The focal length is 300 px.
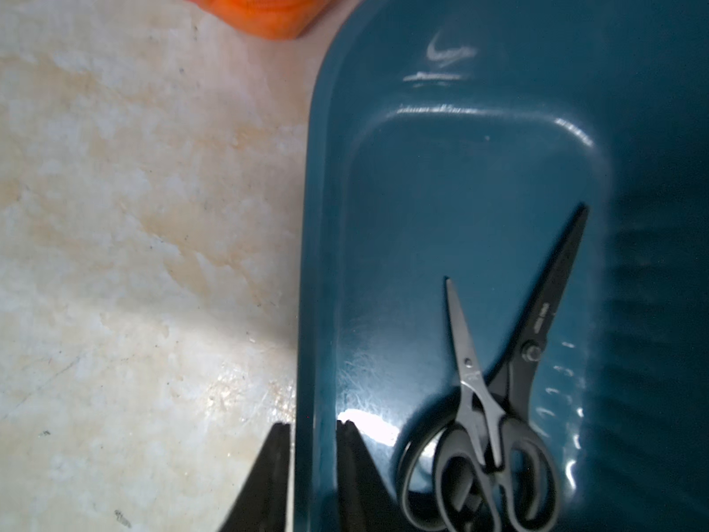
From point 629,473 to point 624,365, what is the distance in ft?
0.153

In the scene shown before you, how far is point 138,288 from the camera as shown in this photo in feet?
0.462

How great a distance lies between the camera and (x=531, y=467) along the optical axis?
0.502ft

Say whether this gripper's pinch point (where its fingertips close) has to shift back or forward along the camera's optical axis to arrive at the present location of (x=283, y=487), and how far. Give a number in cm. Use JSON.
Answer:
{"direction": "back", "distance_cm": 2.4}

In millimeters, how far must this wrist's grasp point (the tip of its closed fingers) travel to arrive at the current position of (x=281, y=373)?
65

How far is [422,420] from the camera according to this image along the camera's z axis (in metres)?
0.153

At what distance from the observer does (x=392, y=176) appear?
147 millimetres

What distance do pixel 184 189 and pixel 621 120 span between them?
20.3 centimetres

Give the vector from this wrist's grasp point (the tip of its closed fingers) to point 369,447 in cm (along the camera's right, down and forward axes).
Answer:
(1.9, 3.5, 5.8)

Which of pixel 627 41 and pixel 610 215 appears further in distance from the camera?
pixel 610 215

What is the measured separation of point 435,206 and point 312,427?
0.110 meters

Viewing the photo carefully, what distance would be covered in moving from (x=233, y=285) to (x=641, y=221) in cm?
19.4

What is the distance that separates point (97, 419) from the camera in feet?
0.461

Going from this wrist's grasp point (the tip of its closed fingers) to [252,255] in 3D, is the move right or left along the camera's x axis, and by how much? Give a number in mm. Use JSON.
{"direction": "left", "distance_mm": 41}

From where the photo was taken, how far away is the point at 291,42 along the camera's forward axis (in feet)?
0.480

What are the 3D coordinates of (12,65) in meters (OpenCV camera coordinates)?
(-0.169, -0.093, 0.127)

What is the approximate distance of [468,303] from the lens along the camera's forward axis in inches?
6.06

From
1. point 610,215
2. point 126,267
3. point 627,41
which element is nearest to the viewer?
point 627,41

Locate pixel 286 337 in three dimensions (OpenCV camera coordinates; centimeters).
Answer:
(-3.7, 3.5, 15.3)

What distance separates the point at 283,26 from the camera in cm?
11.4

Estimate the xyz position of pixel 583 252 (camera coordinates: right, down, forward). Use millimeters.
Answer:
(111, -6, 163)

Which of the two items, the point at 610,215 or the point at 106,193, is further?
the point at 610,215

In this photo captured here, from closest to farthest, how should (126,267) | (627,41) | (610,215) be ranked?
1. (627,41)
2. (126,267)
3. (610,215)

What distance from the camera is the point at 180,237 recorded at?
0.143 metres

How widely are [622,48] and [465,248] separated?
0.084 m

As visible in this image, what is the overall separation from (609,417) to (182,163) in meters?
0.240
